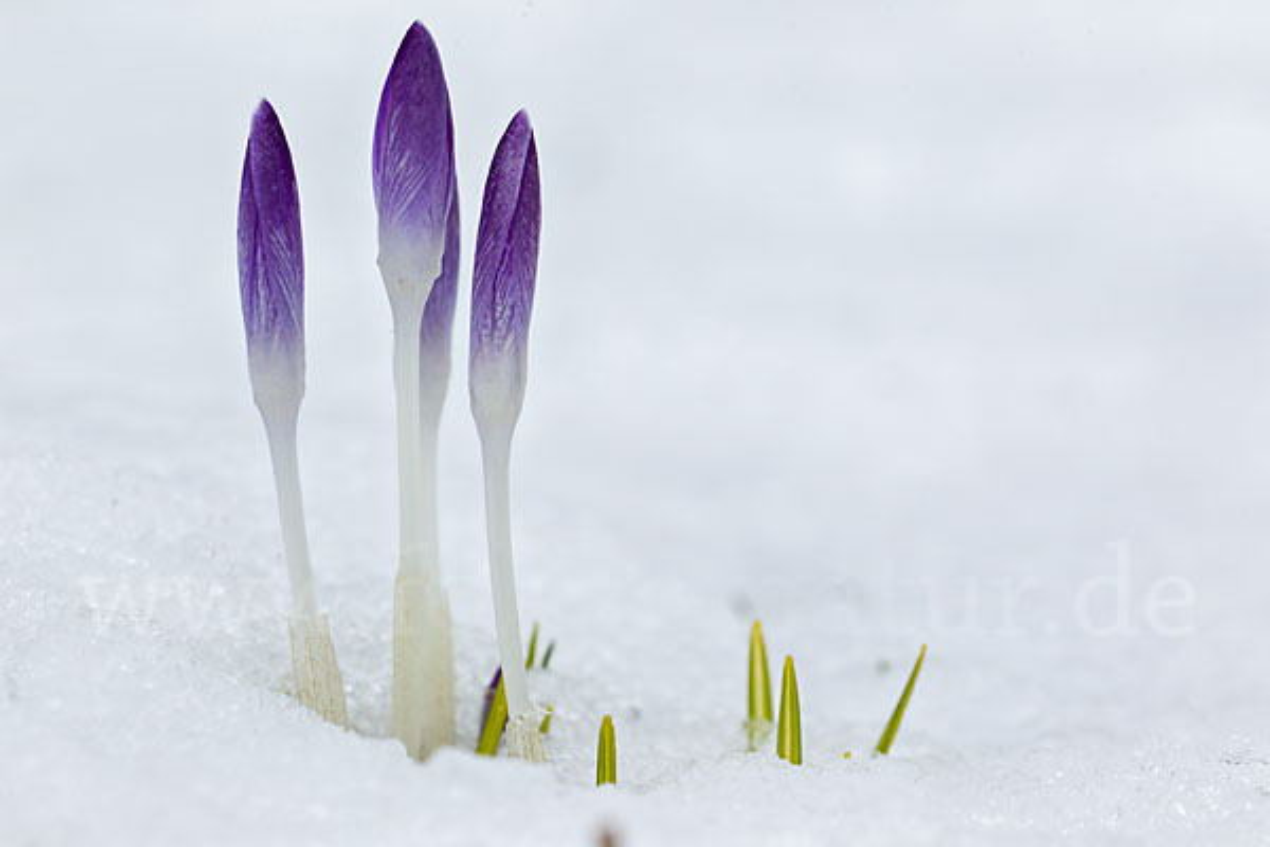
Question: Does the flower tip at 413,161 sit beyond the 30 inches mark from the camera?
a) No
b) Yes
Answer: a)

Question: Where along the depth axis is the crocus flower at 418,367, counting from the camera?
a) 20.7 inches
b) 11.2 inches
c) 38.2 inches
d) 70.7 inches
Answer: b)

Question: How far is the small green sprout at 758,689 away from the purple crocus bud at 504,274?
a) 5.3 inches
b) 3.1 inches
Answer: b)

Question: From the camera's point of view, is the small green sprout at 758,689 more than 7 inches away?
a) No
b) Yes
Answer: b)

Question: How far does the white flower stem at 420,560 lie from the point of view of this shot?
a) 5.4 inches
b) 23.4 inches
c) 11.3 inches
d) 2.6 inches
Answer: c)

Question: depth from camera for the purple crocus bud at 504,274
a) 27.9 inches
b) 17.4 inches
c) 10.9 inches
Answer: c)

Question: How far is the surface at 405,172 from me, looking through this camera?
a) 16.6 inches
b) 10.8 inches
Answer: b)

